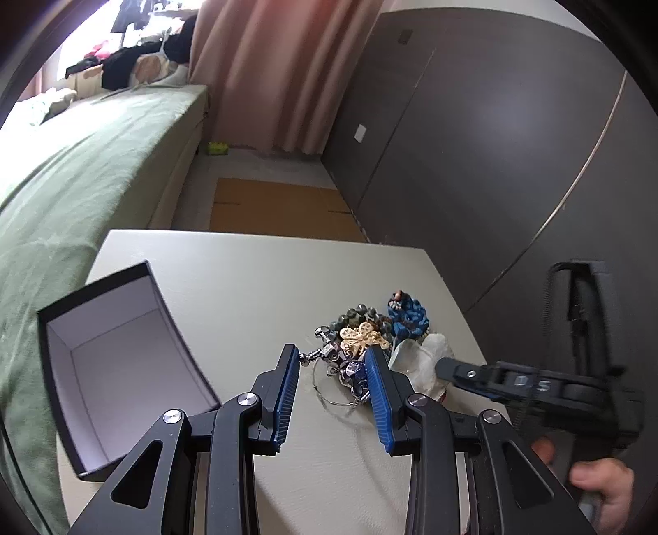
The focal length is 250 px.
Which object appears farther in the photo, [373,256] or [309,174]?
[309,174]

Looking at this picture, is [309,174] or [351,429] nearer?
[351,429]

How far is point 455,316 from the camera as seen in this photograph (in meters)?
0.296

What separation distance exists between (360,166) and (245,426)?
1264mm

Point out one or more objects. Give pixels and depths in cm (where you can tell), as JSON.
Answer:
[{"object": "open box", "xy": [119, 371]}, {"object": "table", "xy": [255, 280], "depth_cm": 23.8}, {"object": "bed", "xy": [82, 165]}]

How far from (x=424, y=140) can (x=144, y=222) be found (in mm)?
884

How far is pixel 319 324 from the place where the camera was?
9.07 inches

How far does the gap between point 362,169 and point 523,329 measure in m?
0.988

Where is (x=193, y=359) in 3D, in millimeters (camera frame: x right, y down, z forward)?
(-76, 41, 121)

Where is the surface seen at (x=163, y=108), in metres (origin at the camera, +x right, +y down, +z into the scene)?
(-0.558, -0.593, 0.546)

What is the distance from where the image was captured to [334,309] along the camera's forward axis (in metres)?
0.248

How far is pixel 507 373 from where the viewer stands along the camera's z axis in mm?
116

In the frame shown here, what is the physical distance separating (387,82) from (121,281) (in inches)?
50.43

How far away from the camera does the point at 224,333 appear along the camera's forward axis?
0.193 m

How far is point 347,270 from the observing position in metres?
0.289

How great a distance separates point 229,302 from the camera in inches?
8.41

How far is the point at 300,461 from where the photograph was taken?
14.6cm

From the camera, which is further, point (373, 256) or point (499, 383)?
point (373, 256)
